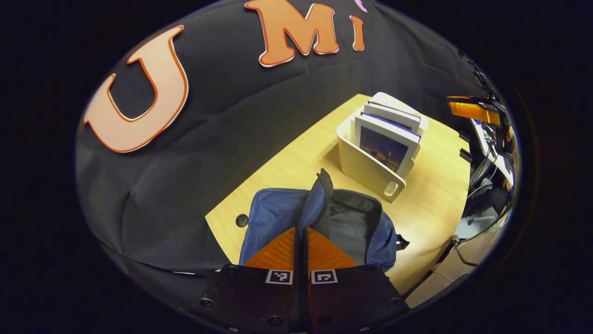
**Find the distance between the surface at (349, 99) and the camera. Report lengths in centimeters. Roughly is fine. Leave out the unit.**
78

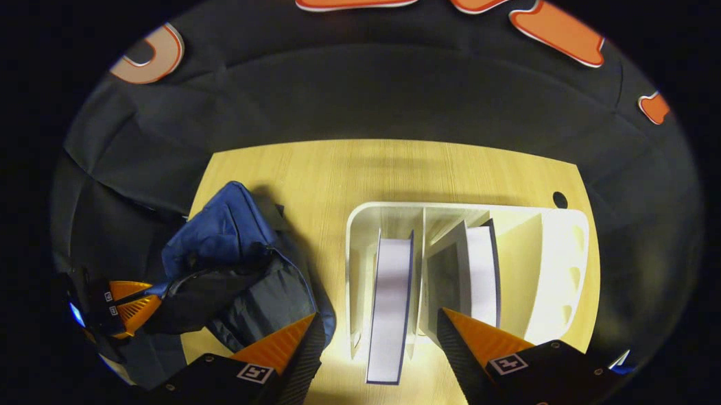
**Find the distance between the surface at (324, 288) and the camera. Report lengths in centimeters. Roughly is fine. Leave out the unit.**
39

